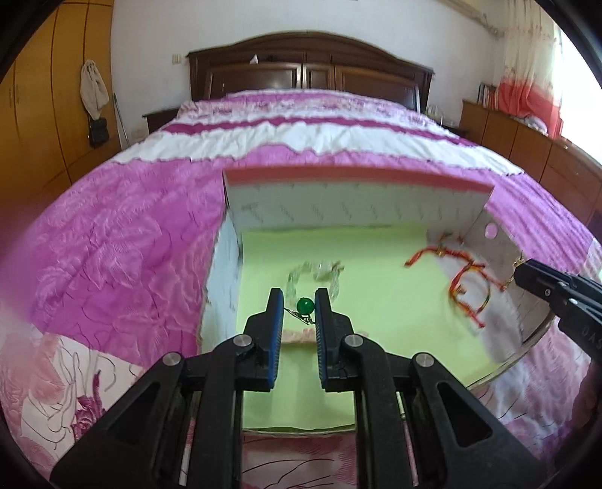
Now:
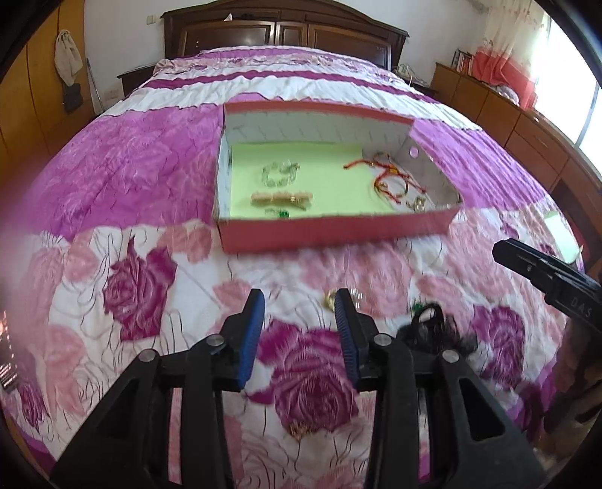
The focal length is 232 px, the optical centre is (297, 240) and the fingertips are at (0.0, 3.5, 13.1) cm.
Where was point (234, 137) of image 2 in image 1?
[244, 220]
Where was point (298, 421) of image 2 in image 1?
out of view
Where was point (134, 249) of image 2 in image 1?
[98, 394]
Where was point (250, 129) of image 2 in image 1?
[268, 210]
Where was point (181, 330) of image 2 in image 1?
out of view
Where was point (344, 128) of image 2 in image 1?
[406, 204]
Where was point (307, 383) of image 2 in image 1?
out of view
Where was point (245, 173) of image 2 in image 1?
[261, 281]
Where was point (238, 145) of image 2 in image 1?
[251, 234]
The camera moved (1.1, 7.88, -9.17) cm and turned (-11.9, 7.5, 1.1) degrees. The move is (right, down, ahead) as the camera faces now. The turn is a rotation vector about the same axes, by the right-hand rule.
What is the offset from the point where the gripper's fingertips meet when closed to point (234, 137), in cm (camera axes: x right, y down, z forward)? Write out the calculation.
In image 1: (244, 220)
Lens distortion: too large to triangulate
Estimated depth ≈ 27.1 cm
Right of the camera ≈ -8.1 cm
Down from the camera ≈ -13.4 cm
From the fingertips = (right, down, depth) − fingertips = (-8.1, -13.4, 27.1) − (0.0, 3.5, 13.1) = (-8.1, -16.9, 14.0) cm
Would closing now pinch that exact spot? no
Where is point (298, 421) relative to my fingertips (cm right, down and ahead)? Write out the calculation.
In image 1: out of view, so can't triangulate
Estimated depth ≈ 11.8 cm
Right of the camera ≈ 0.1 cm
Down from the camera ≈ 12.0 cm
From the fingertips = (right, down, depth) − fingertips = (0.1, 12.0, 11.8) − (0.0, 3.5, 13.1) = (0.1, 8.5, -1.3) cm
Would closing now pinch that exact spot? no
